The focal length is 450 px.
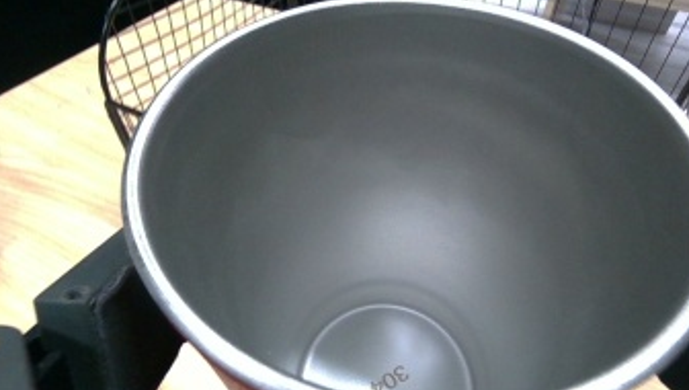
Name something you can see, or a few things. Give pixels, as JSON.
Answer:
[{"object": "cup", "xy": [419, 183]}]

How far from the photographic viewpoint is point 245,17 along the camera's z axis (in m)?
0.593

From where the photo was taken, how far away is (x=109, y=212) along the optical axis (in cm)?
35.5

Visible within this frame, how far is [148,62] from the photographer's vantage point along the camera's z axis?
502 mm

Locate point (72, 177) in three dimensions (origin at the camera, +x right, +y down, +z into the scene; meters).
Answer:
(-0.230, -0.015, 0.383)

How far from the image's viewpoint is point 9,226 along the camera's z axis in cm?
34.8

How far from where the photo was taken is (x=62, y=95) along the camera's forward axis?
0.471m

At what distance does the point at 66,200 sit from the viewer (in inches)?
14.41

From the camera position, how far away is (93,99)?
463 mm

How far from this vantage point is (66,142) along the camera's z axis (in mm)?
417

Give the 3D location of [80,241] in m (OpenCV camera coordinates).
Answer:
(-0.195, 0.034, 0.335)
